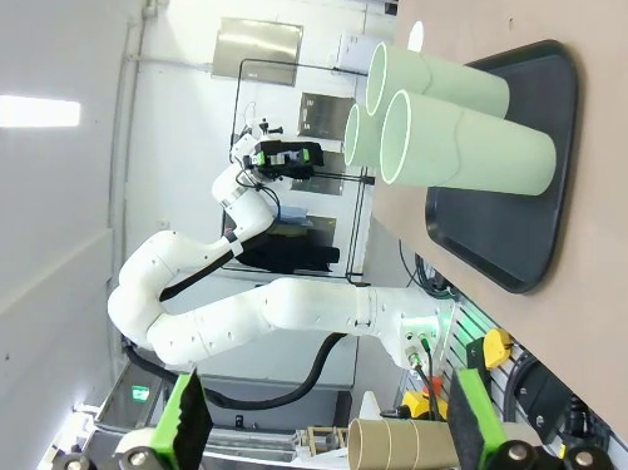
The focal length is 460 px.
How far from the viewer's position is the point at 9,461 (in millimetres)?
2168

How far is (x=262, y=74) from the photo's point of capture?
4101 mm

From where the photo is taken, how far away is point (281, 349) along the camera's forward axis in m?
4.454

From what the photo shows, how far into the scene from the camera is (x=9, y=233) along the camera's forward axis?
7.574 ft

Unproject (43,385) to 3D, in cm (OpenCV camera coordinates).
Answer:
(-194.5, 105.4, 273.2)

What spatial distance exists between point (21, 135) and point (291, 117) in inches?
96.38

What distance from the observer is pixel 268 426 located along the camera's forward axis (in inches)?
185.65

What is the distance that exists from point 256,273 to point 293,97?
67.01 inches

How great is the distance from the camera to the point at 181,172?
4190mm

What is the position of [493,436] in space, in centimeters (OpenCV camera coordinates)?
(4.3, 4.8, 9.5)

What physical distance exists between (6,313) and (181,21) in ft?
10.356

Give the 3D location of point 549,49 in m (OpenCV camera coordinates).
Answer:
(0.236, -0.190, 0.391)

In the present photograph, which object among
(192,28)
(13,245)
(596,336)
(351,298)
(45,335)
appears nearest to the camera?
(596,336)

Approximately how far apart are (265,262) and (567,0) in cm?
388.8

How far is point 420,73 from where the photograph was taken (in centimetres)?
46.4

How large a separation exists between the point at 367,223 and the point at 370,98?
385.7 cm

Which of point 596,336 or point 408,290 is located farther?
point 408,290

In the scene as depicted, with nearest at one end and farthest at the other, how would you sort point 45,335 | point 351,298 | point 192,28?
point 351,298, point 45,335, point 192,28

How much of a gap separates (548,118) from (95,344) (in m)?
4.133

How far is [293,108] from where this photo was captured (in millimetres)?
4148

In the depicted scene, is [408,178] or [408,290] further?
[408,290]

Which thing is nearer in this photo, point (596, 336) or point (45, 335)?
point (596, 336)

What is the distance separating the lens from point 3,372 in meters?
2.215
